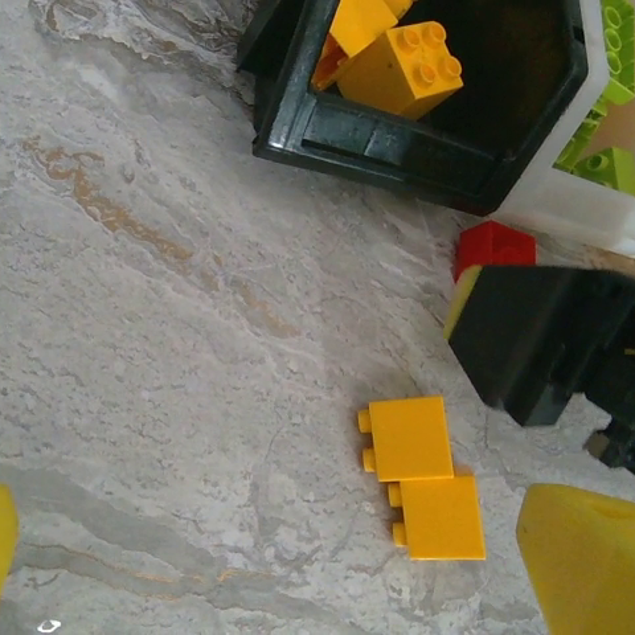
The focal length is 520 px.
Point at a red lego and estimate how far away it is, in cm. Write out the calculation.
Pixel: (488, 244)
Endpoints: (457, 254), (533, 237)
Apparent size = √((533 − 457)² + (254 − 237)²) = 78 px
Physical size ≈ 3.7 cm
Distance = focal length × physical size / apparent size = 520 × 3.7 / 78 = 24.7 cm
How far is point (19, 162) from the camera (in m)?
0.182
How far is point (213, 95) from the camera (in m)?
0.220
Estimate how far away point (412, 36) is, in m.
0.215
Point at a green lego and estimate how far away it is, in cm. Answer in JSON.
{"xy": [613, 168], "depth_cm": 27.8}
